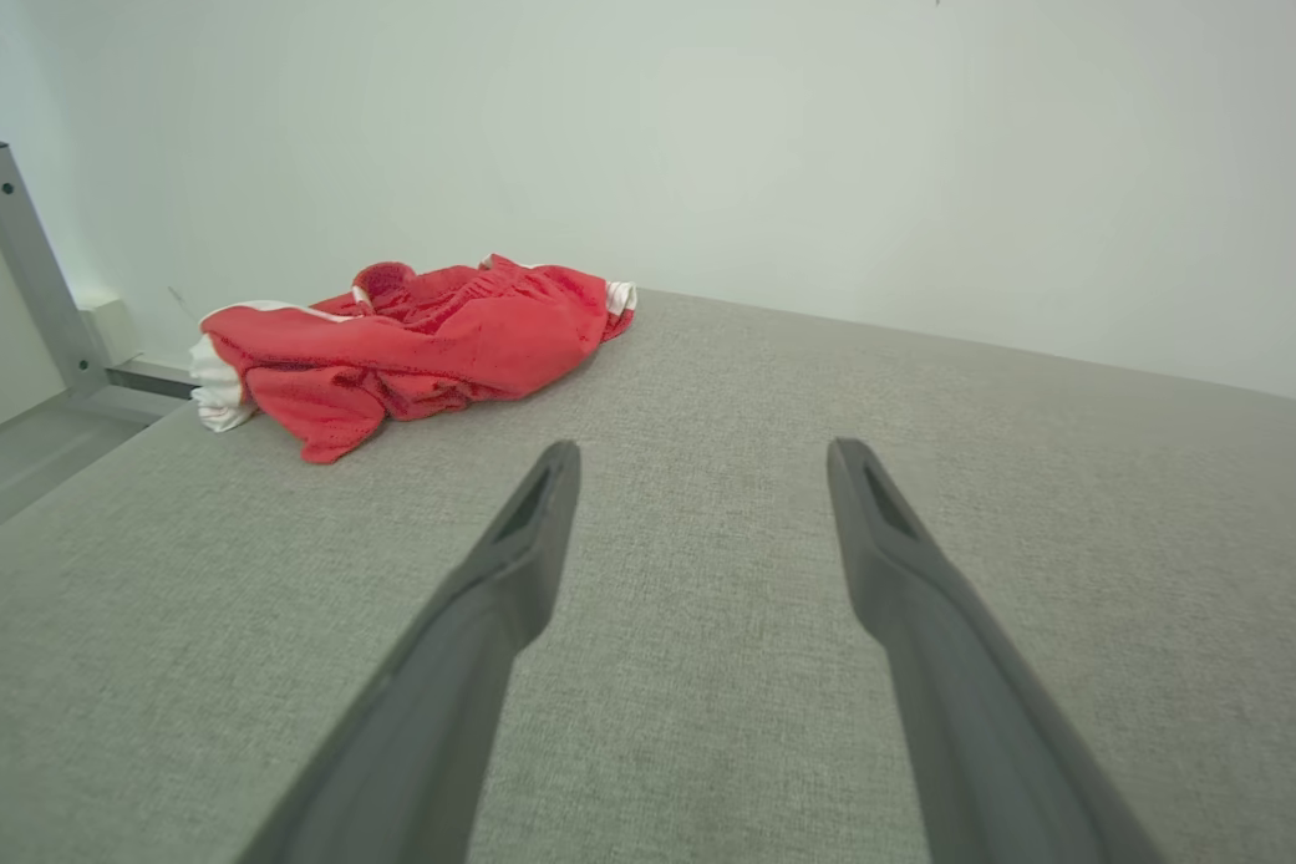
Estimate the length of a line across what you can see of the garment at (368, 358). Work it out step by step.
Real size: about 24.8 cm
Edges: (200, 407), (629, 283)
Size in the image = sqrt((629 - 200)^2 + (407 - 283)^2) = 447 px
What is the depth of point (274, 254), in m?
0.72
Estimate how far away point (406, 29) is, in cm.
57.8
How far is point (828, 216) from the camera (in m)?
0.61
